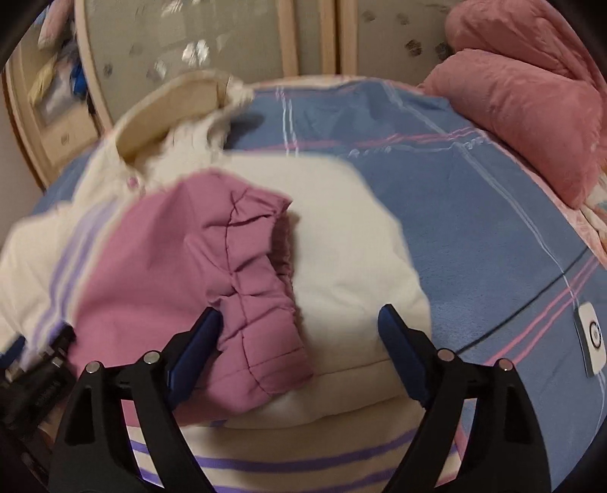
Find a blue striped sheet and give the pixel.
(474, 197)

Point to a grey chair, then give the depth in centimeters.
I can't see the grey chair here.

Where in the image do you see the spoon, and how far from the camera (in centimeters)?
I'd need a view that shows the spoon, and this one doesn't.

